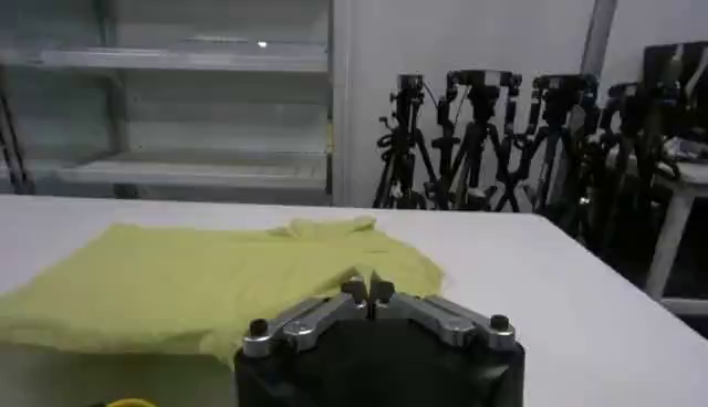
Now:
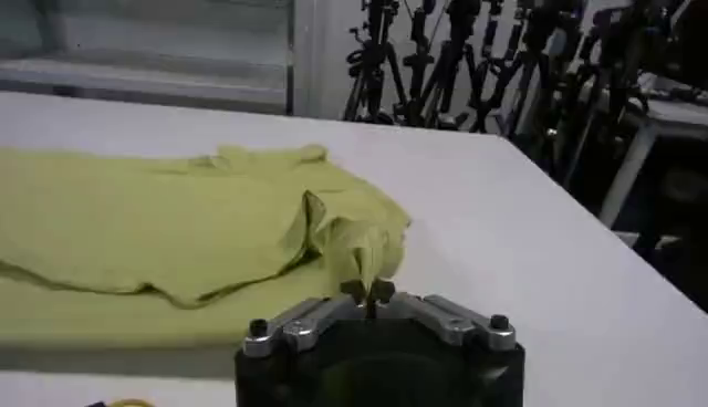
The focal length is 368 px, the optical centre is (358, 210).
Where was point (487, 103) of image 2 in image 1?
[514, 174]
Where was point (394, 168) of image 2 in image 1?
[441, 253]
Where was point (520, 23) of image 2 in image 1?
[538, 102]
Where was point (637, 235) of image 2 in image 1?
[695, 300]
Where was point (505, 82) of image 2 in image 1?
[529, 155]
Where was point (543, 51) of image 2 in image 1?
[564, 125]
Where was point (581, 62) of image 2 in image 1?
[602, 131]
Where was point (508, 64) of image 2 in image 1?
[530, 138]
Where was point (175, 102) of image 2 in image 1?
[220, 190]
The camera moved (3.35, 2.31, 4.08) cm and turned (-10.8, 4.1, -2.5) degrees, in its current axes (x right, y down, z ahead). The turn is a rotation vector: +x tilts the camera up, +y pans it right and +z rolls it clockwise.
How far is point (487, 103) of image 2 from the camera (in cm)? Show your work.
Same point in image 1: (514, 174)
Lens distortion: small
With the camera's turn undone = (514, 174) rotated by (10.8, -4.1, 2.5) degrees = (491, 110)
Disparity in y = 110 - 103 = 7 px, too small to triangulate
Depth by eye: about 143.7 cm
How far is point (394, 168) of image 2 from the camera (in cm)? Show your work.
Same point in image 1: (441, 253)
Lens distortion: small
With the camera's turn undone = (441, 253) rotated by (10.8, -4.1, 2.5) degrees = (413, 186)
Disparity in x = 413 - 394 = 19 px
Pixels from centre = 413 - 358 = 55 px
Depth = (focal length * move right - pixels from centre * move ahead) / disparity = (368 * 3.35 - 55 * 4.08) / 19 = (1232.8 - 224.4) / 19 = 1008.4 / 19 = 53.1 cm
